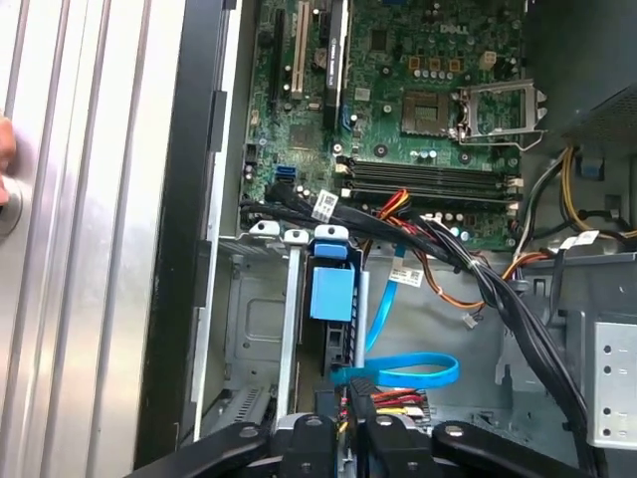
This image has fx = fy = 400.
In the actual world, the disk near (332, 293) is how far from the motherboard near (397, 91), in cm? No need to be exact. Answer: 24 centimeters
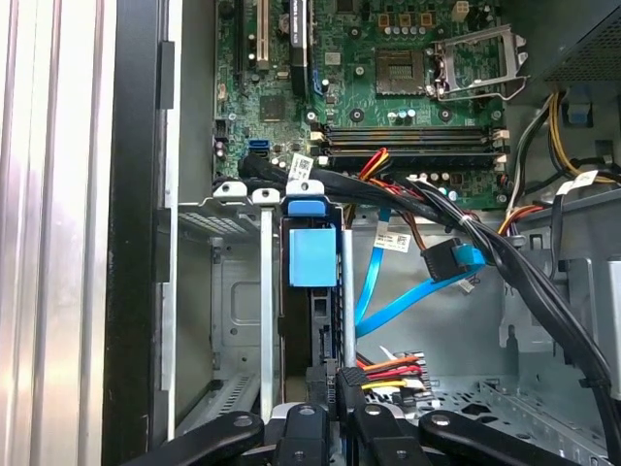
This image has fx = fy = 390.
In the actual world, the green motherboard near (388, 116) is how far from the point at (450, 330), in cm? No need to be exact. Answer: 19 centimeters
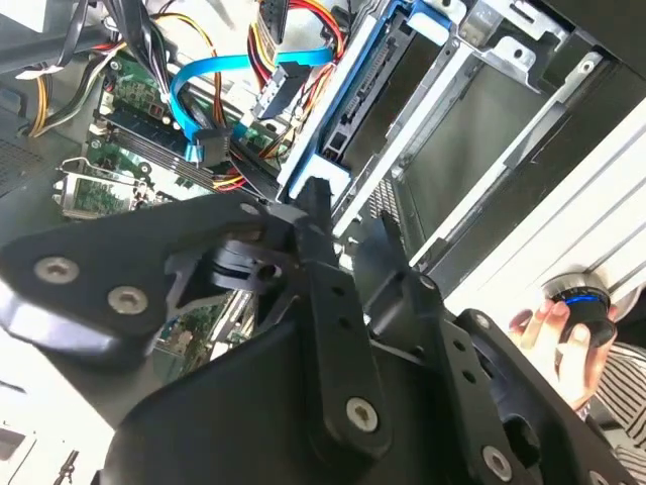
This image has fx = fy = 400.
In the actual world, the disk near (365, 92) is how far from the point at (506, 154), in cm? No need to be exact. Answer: 7 centimeters
